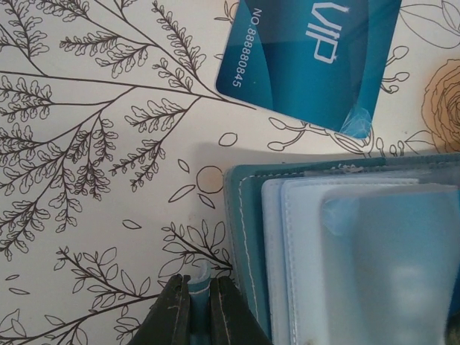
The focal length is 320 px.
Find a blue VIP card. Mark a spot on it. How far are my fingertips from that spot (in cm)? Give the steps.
Where the fingertips would meet: at (201, 293), depth ≈ 9.5 cm
Blue VIP card: at (307, 51), depth ≈ 10.6 cm
Ahead = object depth - fingertip depth = 10.6 - 9.5 = 1.1 cm
Right of the fingertips ≈ 3.5 cm
Down from the fingertips ≈ -7.6 cm
Total distance = sqrt(ahead^2 + right^2 + down^2) = sqrt(1.1^2 + 3.5^2 + (-7.6)^2) = 8.4 cm
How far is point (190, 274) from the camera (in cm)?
9.9
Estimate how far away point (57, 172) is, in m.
0.10
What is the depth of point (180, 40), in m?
0.10
